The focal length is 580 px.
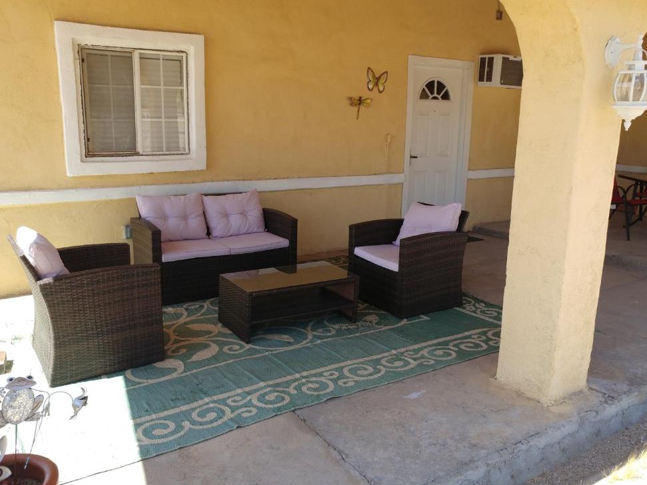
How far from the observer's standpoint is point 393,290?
5.03 metres

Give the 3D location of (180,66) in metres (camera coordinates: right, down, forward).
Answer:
(-1.45, -1.78, 5.84)

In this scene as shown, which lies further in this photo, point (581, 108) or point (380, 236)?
point (380, 236)

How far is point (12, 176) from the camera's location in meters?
5.15

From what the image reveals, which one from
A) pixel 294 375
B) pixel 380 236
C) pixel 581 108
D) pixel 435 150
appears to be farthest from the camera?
pixel 435 150

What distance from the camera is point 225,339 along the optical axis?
446 cm

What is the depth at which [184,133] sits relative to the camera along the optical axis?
236 inches

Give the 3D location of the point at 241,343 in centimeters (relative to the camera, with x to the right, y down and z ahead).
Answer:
(-62, 77, 440)

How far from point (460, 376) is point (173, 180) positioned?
3579 millimetres

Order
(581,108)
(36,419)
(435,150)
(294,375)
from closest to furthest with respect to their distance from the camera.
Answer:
(36,419)
(581,108)
(294,375)
(435,150)

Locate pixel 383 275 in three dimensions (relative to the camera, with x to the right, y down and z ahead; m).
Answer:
(0.54, 0.29, 5.14)

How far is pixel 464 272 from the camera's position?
6.51 metres

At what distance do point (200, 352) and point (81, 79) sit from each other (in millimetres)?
2900

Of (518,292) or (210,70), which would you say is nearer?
(518,292)

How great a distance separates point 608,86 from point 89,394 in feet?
11.5

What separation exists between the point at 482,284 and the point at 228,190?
2915 millimetres

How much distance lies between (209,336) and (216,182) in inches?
87.1

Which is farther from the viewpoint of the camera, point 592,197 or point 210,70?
point 210,70

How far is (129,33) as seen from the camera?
213 inches

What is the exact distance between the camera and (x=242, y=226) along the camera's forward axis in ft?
19.4

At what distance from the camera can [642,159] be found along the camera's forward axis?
9.20m

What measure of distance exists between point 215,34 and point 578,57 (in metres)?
3.95

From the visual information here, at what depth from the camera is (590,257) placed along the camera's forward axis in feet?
11.2
